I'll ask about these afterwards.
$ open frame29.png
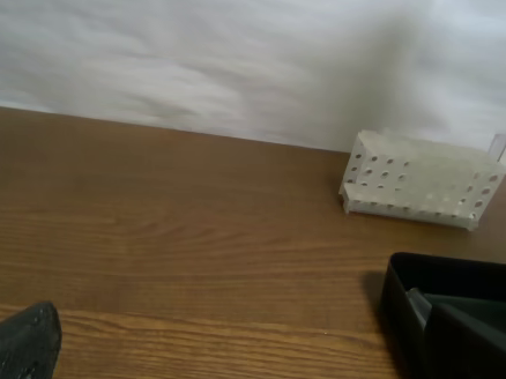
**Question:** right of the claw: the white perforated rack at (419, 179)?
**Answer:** yep

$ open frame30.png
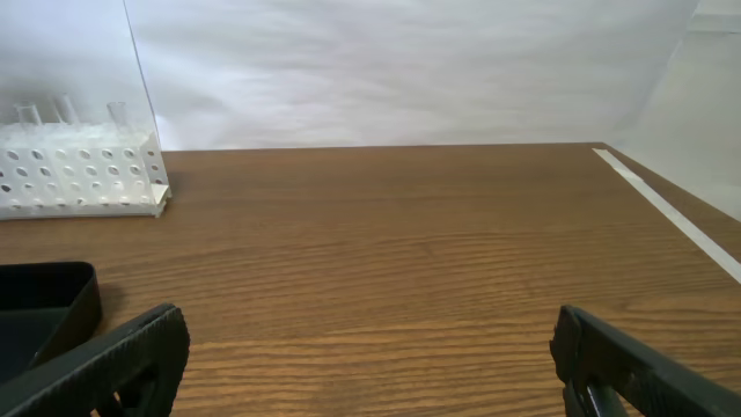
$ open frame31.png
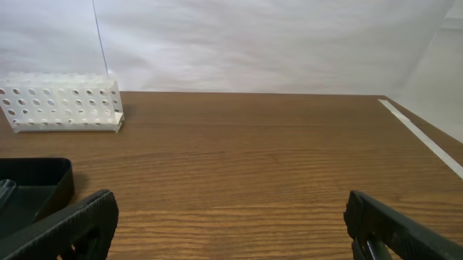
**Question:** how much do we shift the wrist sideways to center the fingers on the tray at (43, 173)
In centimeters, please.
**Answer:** left 25.7 centimeters

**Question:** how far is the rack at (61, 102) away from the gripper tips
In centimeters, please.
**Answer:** 43.4 centimeters

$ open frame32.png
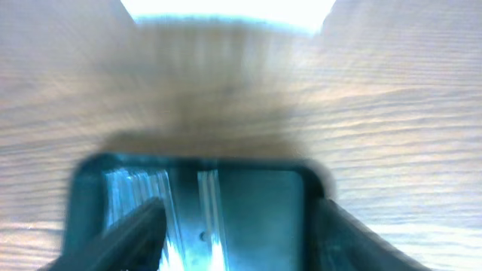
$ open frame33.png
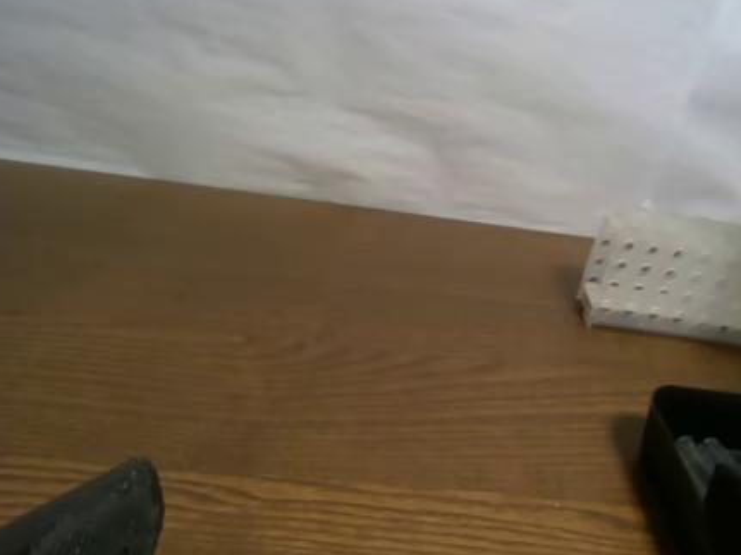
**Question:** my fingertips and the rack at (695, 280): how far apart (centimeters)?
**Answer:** 44.1 centimeters

